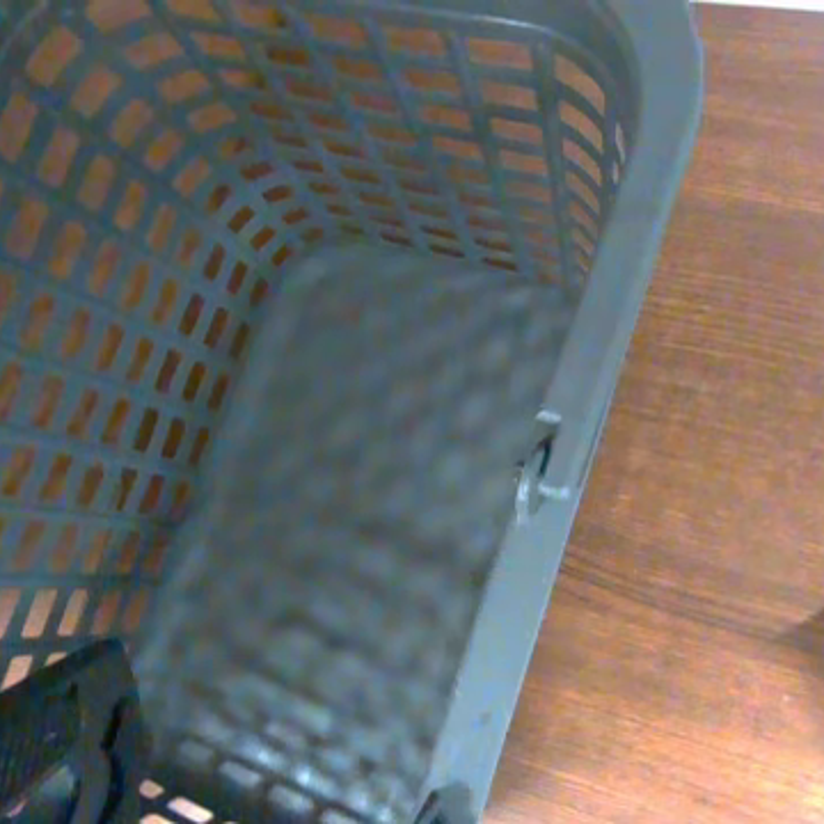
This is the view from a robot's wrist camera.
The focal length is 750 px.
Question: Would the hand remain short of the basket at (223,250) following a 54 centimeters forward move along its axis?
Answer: Nope

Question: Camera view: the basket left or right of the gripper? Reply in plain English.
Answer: Hmm, left.

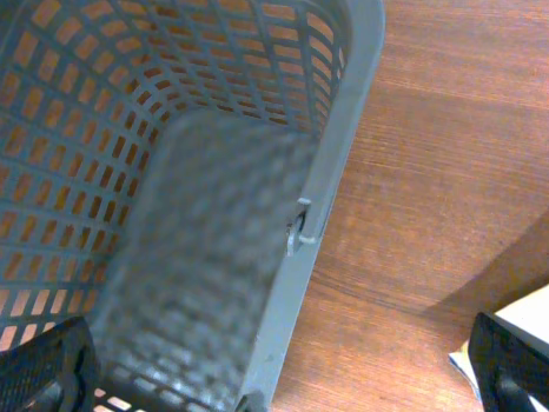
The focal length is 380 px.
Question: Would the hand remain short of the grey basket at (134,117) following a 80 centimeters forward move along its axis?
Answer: Nope

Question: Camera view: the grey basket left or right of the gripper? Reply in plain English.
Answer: Hmm, left.

